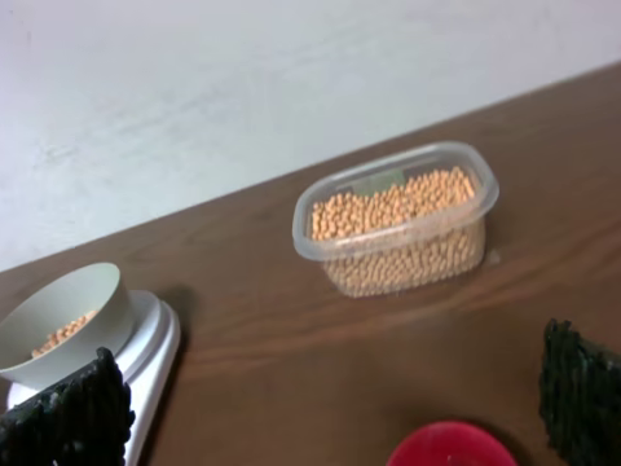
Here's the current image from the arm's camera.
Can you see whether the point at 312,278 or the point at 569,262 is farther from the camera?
The point at 312,278 is the farther one.

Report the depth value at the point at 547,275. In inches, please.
Roughly 11.9 inches.

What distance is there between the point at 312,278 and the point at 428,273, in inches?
Around 4.7 inches.

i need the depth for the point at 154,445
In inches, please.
12.2 inches.

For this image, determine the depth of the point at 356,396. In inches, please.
Looks like 11.1 inches.

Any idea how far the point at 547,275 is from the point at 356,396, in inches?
roughly 6.5 inches

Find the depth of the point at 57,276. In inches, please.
Depth: 24.9 inches.

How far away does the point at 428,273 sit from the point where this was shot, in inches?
I'd estimate 12.8 inches.

